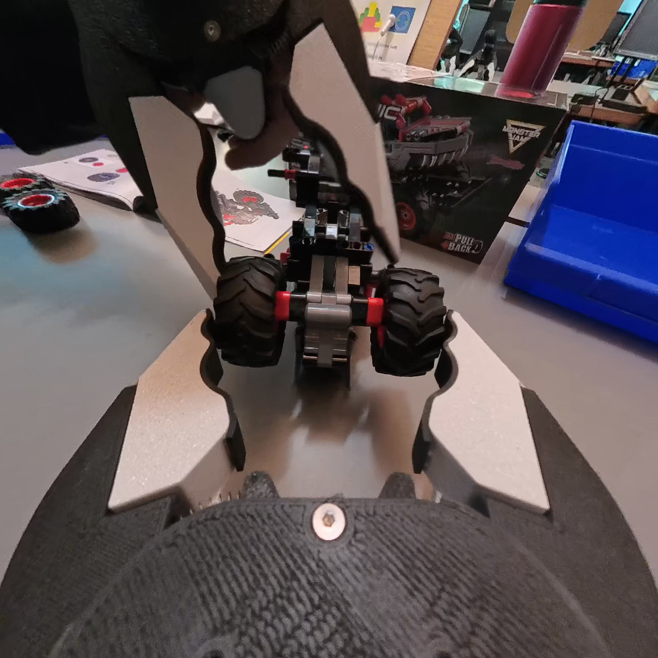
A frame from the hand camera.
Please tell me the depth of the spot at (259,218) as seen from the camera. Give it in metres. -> 0.344
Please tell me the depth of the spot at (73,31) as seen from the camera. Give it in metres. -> 0.146
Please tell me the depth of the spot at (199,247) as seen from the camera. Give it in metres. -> 0.129
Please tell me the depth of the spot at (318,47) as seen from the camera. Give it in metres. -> 0.111
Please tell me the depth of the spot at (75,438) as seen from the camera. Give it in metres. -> 0.163
